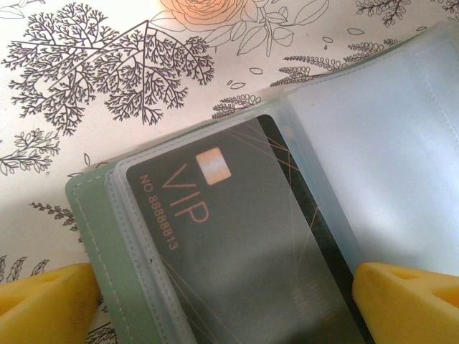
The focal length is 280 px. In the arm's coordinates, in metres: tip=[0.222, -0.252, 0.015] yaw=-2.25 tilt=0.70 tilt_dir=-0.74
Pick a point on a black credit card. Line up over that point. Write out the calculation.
Black credit card: pixel (255, 265)
Going straight down, the gripper lands at: (237, 274)
Offset right in the picture ~ 0.005 m
Offset up in the picture ~ 0.004 m
Picture right, in the arm's axes = (cos(yaw), sin(yaw)) = (cos(-2.25), sin(-2.25)) = (-0.628, -0.778)
Picture up, in the arm's axes = (-sin(yaw), cos(yaw)) = (0.778, -0.628)
Move = offset right * picture right + offset up * picture up = 0.005 * (-0.628, -0.778) + 0.004 * (0.778, -0.628) = (0.000, -0.006) m
New position = tip + move = (0.222, -0.252) + (0.000, -0.006) = (0.222, -0.258) m
Distance to move = sqrt(0.000**2 + (-0.006)**2) = 0.006 m
Lined up already (within 0.02 m)? 0.006 < 0.02, so yes
